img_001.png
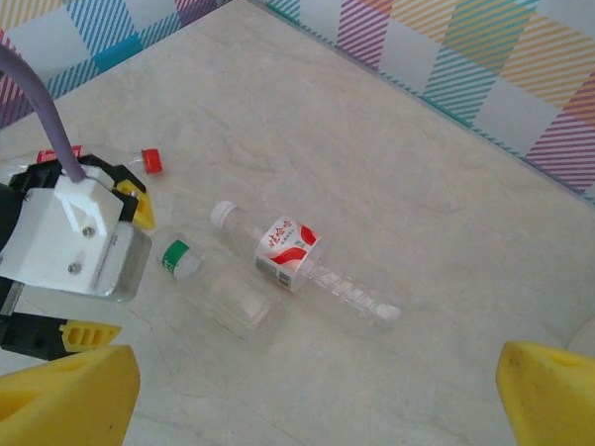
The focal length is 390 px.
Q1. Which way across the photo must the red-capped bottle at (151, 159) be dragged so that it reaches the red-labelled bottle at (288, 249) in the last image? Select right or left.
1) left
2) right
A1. 2

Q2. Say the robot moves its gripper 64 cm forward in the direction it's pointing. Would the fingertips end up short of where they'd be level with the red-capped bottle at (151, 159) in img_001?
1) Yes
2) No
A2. 2

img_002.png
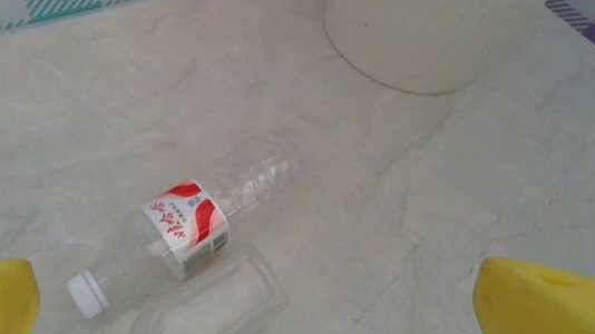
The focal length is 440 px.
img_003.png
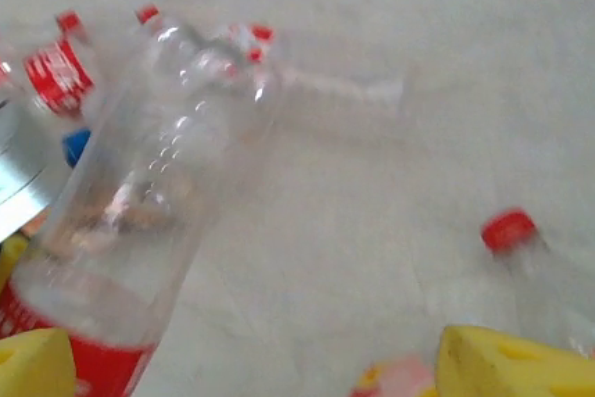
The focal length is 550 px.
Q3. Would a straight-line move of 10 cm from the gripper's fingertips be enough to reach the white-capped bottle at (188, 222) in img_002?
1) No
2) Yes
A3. 1

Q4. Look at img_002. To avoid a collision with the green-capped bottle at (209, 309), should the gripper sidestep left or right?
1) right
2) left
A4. 1

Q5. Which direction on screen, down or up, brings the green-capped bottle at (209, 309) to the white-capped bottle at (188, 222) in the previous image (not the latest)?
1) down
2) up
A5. 2

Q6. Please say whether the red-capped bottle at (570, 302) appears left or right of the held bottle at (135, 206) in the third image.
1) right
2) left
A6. 1

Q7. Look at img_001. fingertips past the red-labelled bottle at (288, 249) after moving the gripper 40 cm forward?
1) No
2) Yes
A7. 2

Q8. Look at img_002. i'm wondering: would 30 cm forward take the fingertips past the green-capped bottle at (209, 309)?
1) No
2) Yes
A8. 2

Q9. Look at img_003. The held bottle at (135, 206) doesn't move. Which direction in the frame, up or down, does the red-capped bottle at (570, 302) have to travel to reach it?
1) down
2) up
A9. 2

